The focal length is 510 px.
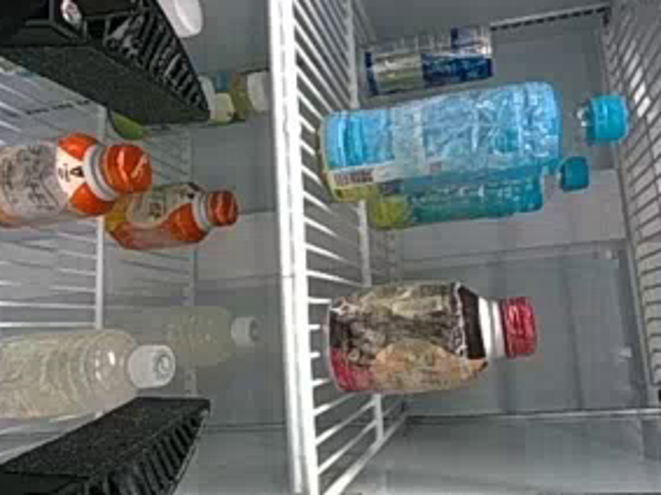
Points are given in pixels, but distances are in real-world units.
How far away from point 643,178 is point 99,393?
553mm

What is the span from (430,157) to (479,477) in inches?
8.73

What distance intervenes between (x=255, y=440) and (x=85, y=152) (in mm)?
325

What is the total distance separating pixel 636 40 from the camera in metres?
0.48

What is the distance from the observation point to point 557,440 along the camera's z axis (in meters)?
0.42

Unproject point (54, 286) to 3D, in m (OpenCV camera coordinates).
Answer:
(-0.259, 0.037, 0.514)

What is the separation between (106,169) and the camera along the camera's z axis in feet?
1.32

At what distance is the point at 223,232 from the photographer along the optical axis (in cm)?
68.5

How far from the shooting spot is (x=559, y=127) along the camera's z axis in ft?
1.02

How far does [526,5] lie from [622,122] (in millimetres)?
327

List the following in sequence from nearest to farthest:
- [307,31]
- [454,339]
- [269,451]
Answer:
1. [454,339]
2. [307,31]
3. [269,451]

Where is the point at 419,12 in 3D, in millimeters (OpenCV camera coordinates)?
(104, -273, 583)

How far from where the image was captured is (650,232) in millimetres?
513

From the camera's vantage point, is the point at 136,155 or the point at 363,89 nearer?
the point at 136,155

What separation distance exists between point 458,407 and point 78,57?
557mm

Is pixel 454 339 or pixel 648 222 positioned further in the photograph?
pixel 648 222

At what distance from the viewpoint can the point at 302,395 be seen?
0.29 meters

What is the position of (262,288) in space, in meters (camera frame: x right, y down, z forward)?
(-0.084, 0.053, 0.666)

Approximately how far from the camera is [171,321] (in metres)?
0.54

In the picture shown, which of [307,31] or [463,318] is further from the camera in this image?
[307,31]

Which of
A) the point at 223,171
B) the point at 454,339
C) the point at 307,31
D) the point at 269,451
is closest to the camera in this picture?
the point at 454,339

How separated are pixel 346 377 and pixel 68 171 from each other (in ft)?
0.85

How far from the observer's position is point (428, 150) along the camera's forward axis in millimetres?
332
